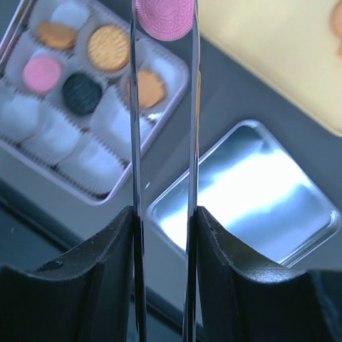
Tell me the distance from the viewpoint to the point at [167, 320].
406 mm
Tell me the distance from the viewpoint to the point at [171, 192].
363 mm
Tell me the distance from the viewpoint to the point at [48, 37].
301 mm
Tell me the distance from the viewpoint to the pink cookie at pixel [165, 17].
145 mm
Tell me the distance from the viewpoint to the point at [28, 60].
310 mm
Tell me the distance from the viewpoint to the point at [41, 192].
379 mm
